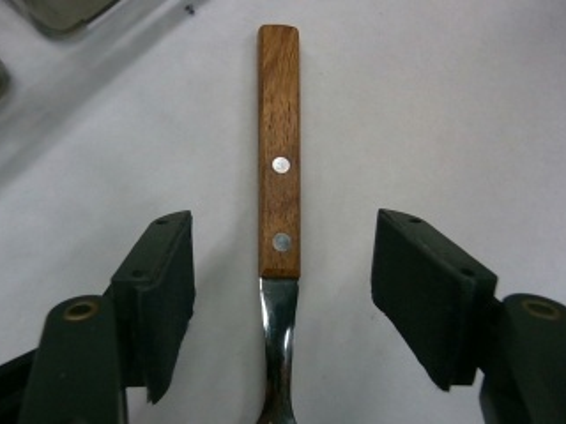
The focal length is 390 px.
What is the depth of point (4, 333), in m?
0.115
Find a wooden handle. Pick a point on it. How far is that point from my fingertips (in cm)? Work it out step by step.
Where the fingertips would meet: pixel (285, 237), depth ~ 11.4 cm
Wooden handle: pixel (276, 37), depth ~ 14.6 cm
Forward = object depth - fingertip depth = 14.6 - 11.4 = 3.2 cm
Right of the fingertips ~ 0.0 cm
Down from the fingertips ~ -7.4 cm
Distance = sqrt(forward**2 + right**2 + down**2) = sqrt(3.2**2 + 0.0**2 + (-7.4)**2) = 8.1 cm
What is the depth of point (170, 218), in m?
0.095
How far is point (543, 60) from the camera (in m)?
0.175
